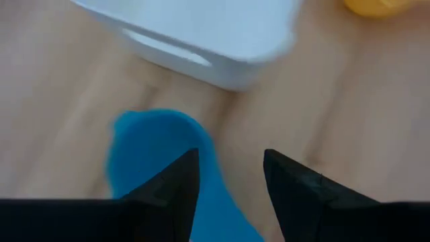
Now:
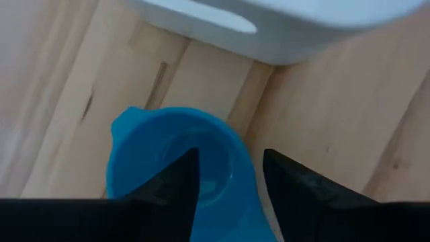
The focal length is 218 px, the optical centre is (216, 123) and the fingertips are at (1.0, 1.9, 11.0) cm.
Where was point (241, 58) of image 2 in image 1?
[208, 85]
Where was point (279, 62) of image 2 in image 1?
[232, 88]
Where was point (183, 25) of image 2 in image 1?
[167, 61]
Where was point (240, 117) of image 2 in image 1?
[208, 126]
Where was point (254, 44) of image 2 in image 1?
[213, 74]
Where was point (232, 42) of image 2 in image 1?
[200, 74]
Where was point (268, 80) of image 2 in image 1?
[226, 100]
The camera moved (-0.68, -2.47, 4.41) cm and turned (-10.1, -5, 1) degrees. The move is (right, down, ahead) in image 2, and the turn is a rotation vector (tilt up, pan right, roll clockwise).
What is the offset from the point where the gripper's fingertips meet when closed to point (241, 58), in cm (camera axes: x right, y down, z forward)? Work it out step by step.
Same point in image 1: (208, 85)
Lens distortion: small
Corrected for the turn = (208, 85) rotated by (10.1, 5, -1) degrees = (226, 44)
Shift in x = 226 - 241 = -15 px
Pixels from centre = 226 - 216 = 10 px
Depth = (focal length * move right - pixels from centre * move ahead) / shift = (218 * (-0.68) - 10 * 4.41) / (-15) = (-148.24 - 44.1) / (-15) = -192.34 / (-15) = 12.8 cm
Right of the camera = (x - centre x) * depth / focal length = (241 - 216) * 12.8 / 218 = 1.5 cm
Down from the camera = (y - centre y) * depth / focal length = (58 - 123) * 12.8 / 218 = -3.8 cm
From the fingertips = (right, down, depth) - fingertips = (1.5, -3.8, 12.8) - (1.0, 1.9, 11.0) = (0.5, -5.7, 1.8) cm
If I closed now, would that point be between the fingertips? no
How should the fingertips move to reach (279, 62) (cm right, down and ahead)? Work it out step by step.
Same point in image 1: (232, 88)
Lens distortion: small
Corrected for the turn = (232, 88) rotated by (10.1, 5, -1) degrees = (252, 46)
Shift in x = 252 - 279 = -27 px
Pixels from centre = 252 - 216 = 36 px
Depth = (focal length * move right - pixels from centre * move ahead) / shift = (218 * (-0.68) - 36 * 4.41) / (-27) = (-148.24 - 158.76) / (-27) = -307 / (-27) = 11.4 cm
Right of the camera = (x - centre x) * depth / focal length = (279 - 216) * 11.4 / 218 = 3.3 cm
Down from the camera = (y - centre y) * depth / focal length = (62 - 123) * 11.4 / 218 = -3.2 cm
From the fingertips = (right, down, depth) - fingertips = (3.3, -3.2, 11.4) - (1.0, 1.9, 11.0) = (2.3, -5.1, 0.4) cm
If I closed now, would that point be between the fingertips? no
